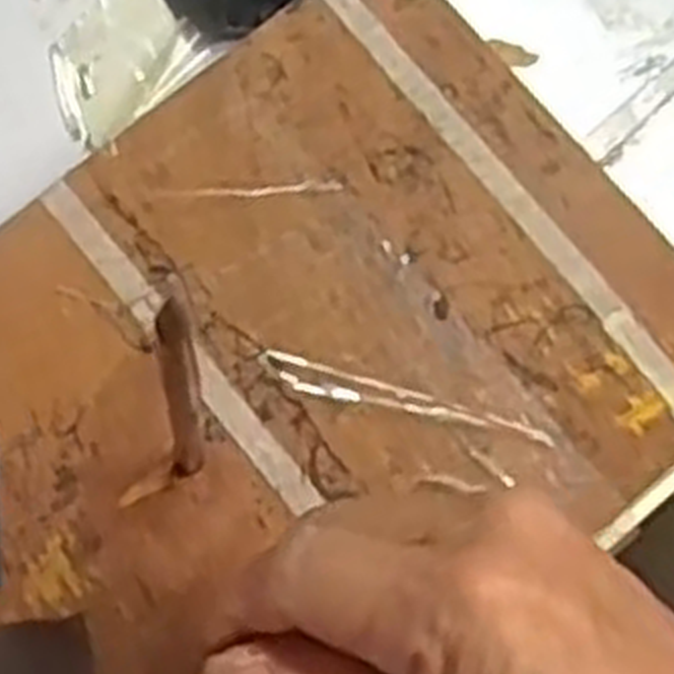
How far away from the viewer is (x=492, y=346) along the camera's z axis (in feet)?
1.298

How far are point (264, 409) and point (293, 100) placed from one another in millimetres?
95

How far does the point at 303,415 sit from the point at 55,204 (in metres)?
0.096

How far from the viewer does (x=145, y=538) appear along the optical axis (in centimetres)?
37.3

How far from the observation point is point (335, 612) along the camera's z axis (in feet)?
0.823

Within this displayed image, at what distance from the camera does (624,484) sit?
39.5cm

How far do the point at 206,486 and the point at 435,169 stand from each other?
0.386 ft

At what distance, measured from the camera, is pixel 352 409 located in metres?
0.387

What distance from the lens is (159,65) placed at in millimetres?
410

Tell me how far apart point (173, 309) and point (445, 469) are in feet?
0.297

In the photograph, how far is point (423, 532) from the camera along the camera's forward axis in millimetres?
260

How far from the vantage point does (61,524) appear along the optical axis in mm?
370

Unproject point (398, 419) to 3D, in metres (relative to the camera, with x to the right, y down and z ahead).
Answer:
(0.017, 0.023, 0.387)

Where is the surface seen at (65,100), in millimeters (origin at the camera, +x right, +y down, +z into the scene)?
(-85, -74, 401)

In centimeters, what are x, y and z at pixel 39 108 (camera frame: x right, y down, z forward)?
(-9.3, -7.1, 40.0)

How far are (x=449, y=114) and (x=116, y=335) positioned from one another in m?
0.123

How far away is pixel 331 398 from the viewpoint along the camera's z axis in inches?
15.20
